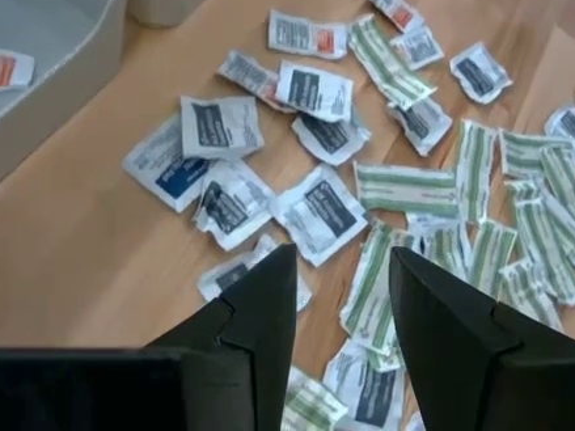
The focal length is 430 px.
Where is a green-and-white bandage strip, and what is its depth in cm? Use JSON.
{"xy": [404, 189], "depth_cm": 31.4}
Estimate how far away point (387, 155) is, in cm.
32.1
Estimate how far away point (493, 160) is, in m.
0.352
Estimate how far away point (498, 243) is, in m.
0.326
